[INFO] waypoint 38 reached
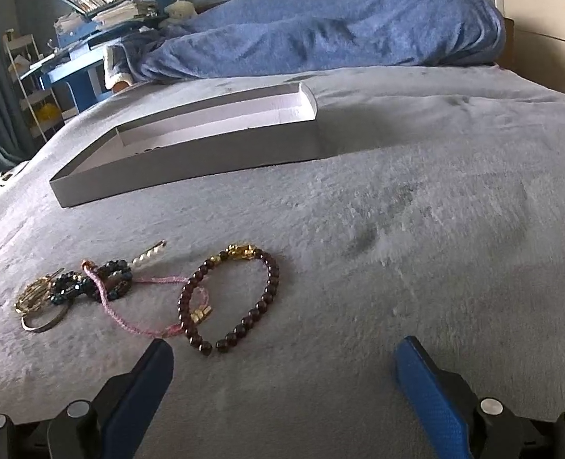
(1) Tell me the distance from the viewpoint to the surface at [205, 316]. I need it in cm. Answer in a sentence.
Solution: Looking through the camera, the surface at [205, 316] is about 15 cm away.
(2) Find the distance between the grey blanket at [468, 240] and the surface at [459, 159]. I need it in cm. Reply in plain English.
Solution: Straight-line distance, the grey blanket at [468, 240] to the surface at [459, 159]: 12 cm.
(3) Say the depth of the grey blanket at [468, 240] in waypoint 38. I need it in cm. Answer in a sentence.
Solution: In camera coordinates, the grey blanket at [468, 240] in waypoint 38 has a depth of 17 cm.
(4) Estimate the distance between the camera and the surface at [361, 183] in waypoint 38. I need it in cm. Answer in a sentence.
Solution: Along the camera's viewing axis, the surface at [361, 183] in waypoint 38 is 24 cm out.
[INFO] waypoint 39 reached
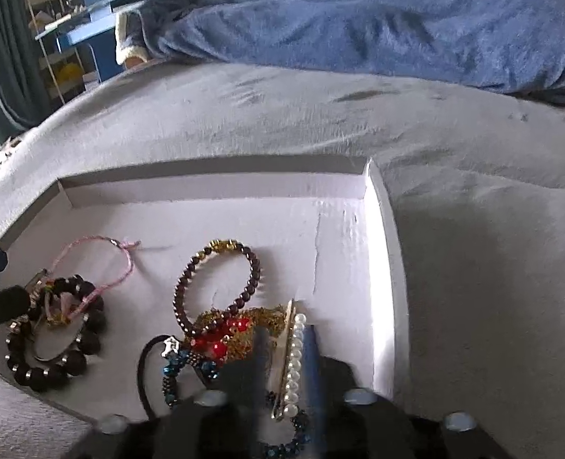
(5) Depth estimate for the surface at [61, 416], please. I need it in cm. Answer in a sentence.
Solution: The surface at [61, 416] appears at a camera distance of 12 cm.
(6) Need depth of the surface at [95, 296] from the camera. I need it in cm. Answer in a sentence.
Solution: Seen from the camera, the surface at [95, 296] lies at a depth of 17 cm.
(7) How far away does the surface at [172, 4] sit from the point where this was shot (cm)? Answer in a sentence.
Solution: The distance from the camera to the surface at [172, 4] comes out to 86 cm.
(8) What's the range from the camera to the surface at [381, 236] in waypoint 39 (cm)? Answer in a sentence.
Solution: From where the picture was taken, the surface at [381, 236] in waypoint 39 is about 17 cm away.
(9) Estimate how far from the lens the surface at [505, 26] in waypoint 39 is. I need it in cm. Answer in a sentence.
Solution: The range from the camera to the surface at [505, 26] in waypoint 39 is 50 cm.
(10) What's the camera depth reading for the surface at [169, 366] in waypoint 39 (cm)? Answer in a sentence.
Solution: Looking through the camera, the surface at [169, 366] in waypoint 39 is about 14 cm away.
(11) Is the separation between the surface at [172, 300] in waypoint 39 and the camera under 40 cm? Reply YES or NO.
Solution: YES
